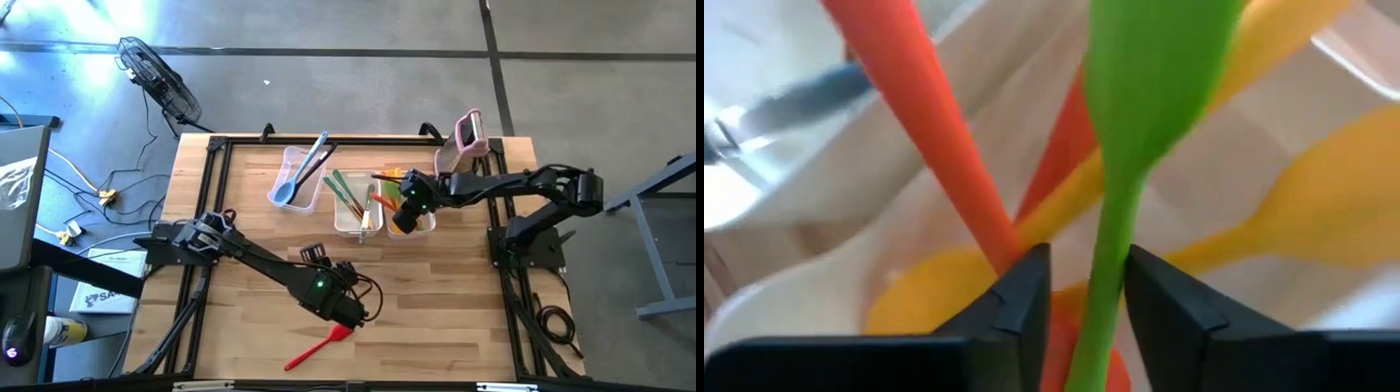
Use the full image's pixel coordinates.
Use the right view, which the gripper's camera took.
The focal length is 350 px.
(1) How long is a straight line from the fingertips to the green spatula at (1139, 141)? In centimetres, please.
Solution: 4.2
